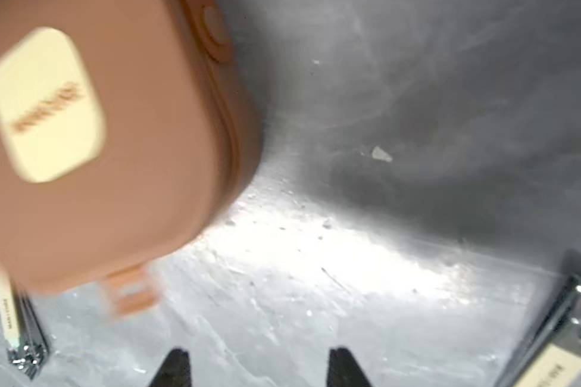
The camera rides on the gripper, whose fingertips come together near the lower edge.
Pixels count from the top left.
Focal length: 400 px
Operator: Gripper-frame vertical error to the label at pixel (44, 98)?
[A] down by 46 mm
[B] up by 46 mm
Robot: B
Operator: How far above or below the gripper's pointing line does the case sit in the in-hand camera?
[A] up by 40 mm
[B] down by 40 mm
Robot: A
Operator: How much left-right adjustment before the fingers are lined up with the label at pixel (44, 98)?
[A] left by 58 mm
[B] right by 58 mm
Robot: A
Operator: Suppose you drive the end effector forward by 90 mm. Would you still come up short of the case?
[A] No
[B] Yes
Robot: A
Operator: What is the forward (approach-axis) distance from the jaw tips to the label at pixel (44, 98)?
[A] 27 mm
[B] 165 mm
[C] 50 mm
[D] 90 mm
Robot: C
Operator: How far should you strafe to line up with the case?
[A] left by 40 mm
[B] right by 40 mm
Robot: A
